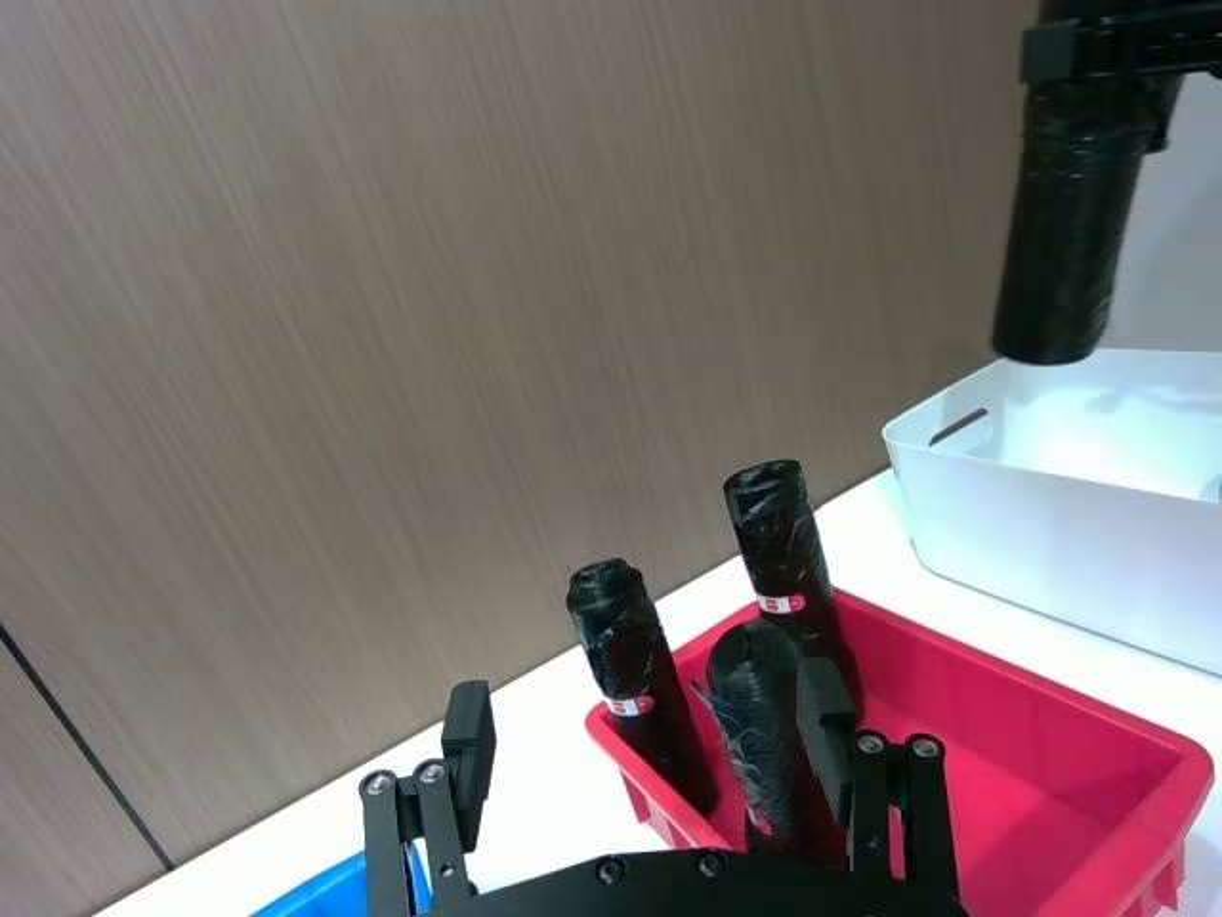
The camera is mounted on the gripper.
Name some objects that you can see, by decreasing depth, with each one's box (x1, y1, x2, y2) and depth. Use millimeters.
1. white plastic bin: [884, 350, 1222, 674], 423 mm
2. red plastic bin: [586, 592, 1212, 917], 368 mm

